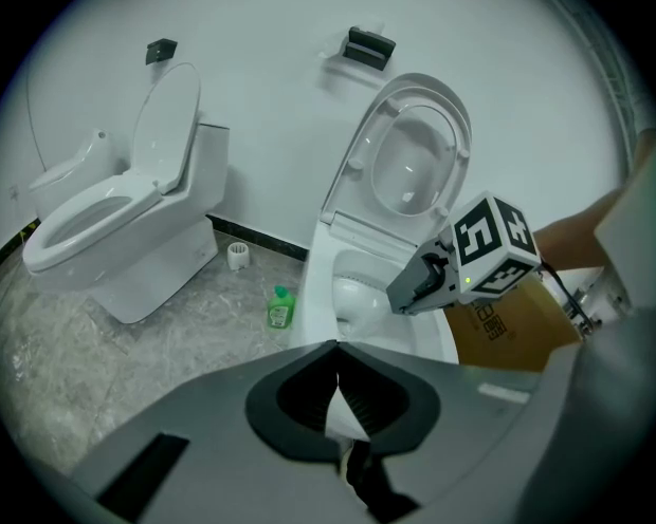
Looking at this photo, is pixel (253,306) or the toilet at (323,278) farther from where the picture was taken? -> Pixel (253,306)
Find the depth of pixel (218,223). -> 87.0 cm
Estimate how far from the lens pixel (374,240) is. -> 46.3 cm
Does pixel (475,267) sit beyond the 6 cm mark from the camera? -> Yes
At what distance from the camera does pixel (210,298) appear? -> 58.6 cm
